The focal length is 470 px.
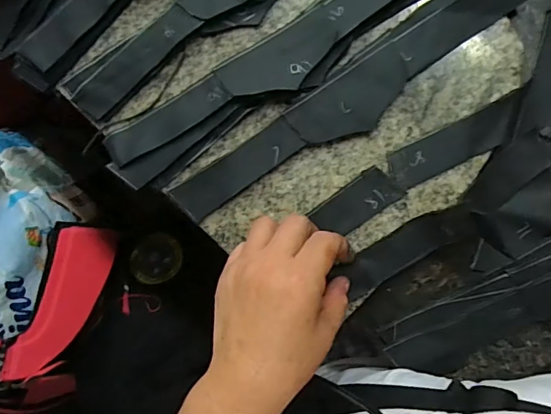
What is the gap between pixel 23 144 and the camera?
612mm

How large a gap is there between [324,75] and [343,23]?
3.8cm

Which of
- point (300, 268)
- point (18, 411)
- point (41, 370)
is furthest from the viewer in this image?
point (18, 411)

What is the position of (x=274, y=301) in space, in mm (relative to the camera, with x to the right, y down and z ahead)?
(-1, 56, 277)

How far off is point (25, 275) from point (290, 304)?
1.168 ft

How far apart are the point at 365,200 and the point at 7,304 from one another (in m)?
0.387

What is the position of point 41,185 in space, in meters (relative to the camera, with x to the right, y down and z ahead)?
(-0.276, -0.025, 0.544)

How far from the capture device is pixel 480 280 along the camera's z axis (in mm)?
351

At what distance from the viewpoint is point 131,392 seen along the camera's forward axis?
0.576m

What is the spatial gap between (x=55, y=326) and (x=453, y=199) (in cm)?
41.7

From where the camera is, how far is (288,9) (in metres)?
0.351

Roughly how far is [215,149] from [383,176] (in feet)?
0.422

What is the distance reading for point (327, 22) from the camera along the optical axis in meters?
0.336

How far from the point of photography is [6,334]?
474 mm

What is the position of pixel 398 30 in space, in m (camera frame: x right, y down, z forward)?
(0.088, -0.126, 0.336)

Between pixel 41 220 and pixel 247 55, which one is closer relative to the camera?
pixel 247 55

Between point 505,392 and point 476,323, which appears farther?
point 476,323

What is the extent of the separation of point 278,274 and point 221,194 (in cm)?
9.9

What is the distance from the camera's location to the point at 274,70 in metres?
0.338

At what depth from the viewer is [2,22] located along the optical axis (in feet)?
1.187

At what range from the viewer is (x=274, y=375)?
27.0cm

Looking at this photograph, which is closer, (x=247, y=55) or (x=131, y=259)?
(x=247, y=55)

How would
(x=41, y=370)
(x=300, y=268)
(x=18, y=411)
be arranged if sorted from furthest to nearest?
(x=18, y=411), (x=41, y=370), (x=300, y=268)
